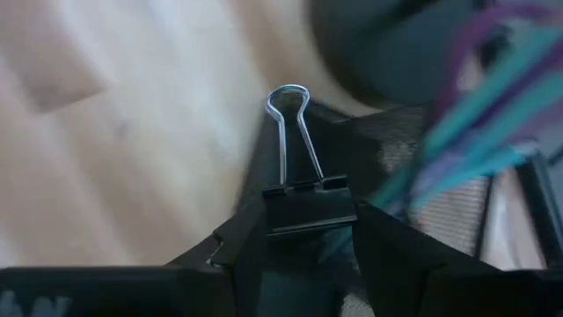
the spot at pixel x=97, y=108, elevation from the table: 0.00 meters.
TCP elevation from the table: 0.10 meters.
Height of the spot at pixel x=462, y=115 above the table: 0.11 meters.
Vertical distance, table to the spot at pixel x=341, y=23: 0.03 meters.
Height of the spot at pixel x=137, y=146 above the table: 0.00 meters.
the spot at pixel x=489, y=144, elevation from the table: 0.12 meters.
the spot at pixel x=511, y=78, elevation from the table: 0.13 meters.
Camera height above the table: 0.19 meters.
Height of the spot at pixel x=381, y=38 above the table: 0.03 meters.
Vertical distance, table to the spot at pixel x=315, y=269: 0.04 meters.
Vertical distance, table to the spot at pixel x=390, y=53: 0.03 meters.
